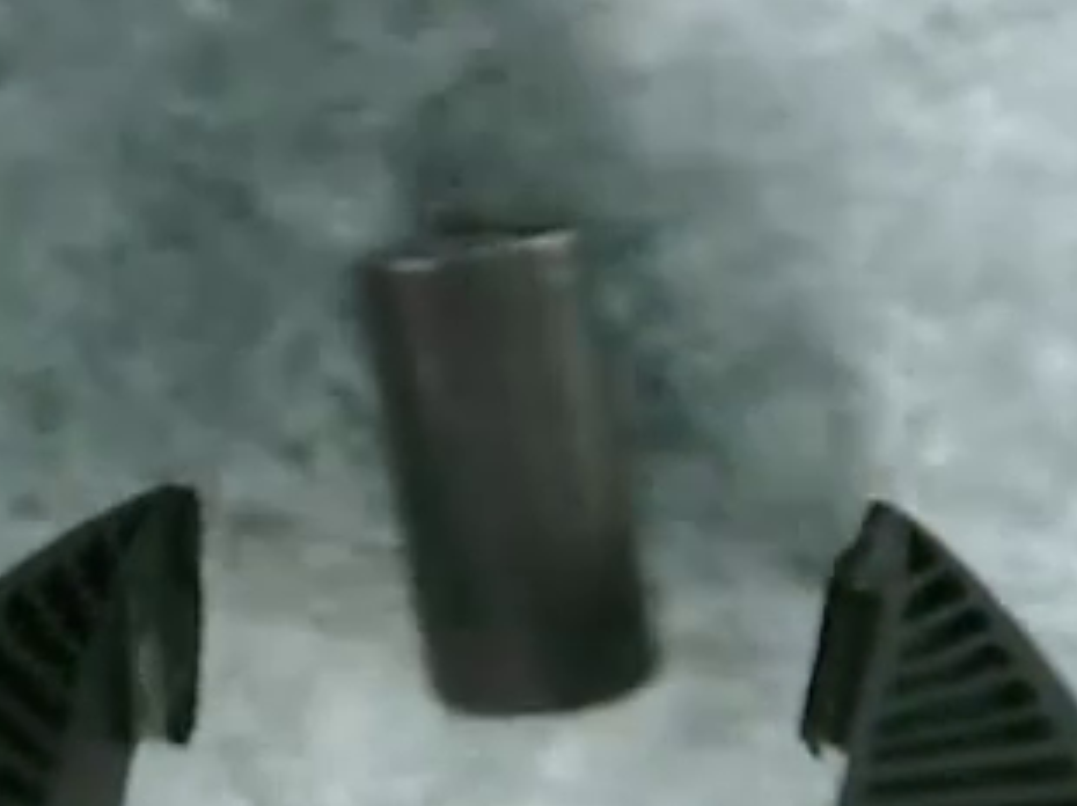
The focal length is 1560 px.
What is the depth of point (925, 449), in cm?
12.5
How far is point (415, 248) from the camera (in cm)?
12.2
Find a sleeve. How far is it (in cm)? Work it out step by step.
Pixel: (515, 470)
Edges: (394, 488), (626, 443)
Size in the image = √((626 - 394)² + (488 - 443)²) = 236 px
Physical size ≈ 1.8 cm
Depth = focal length · physical size / size in the image = 1560 · 1.8 / 236 = 11.9 cm
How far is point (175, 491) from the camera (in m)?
0.120
